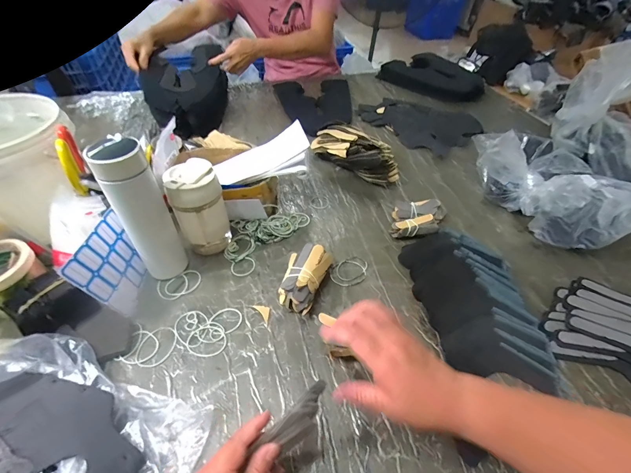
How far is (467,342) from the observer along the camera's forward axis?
454mm

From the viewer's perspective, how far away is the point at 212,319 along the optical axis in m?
0.468

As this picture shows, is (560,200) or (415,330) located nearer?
(415,330)

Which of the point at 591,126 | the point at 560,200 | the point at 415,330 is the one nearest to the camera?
the point at 415,330

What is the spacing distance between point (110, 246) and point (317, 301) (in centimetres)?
32.4

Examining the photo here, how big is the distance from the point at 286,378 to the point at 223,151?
459 mm

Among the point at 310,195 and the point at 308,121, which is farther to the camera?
the point at 308,121

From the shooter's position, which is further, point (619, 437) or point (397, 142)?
point (397, 142)

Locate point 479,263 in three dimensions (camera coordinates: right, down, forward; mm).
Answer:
(268, 45, 502)

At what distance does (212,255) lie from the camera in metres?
0.559

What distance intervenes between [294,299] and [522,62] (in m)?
1.052

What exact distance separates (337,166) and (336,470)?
0.591 m

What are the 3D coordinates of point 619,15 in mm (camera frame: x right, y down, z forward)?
(1800, -1310, 1816)

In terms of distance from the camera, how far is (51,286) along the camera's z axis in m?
0.451

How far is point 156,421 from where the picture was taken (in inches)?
14.59

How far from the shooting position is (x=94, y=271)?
0.430 metres

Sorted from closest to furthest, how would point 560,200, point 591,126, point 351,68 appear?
point 560,200 < point 591,126 < point 351,68

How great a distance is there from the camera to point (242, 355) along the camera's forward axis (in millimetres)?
433

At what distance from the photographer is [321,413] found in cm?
38.2

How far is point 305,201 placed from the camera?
25.67 inches

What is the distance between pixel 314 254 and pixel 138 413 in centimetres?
30.8

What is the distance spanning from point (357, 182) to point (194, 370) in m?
0.500

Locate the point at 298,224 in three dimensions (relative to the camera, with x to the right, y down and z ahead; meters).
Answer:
(-0.035, -0.023, 0.610)
